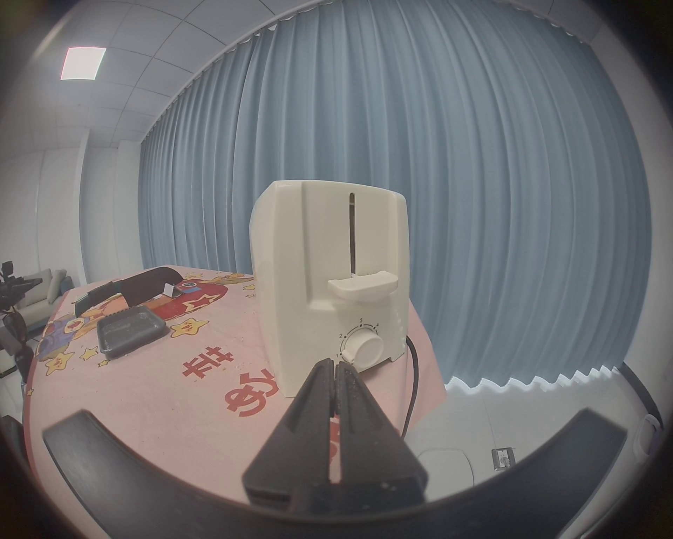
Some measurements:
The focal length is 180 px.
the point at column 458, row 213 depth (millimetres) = 727
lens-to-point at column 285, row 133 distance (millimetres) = 896
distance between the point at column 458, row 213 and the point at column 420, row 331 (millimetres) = 694
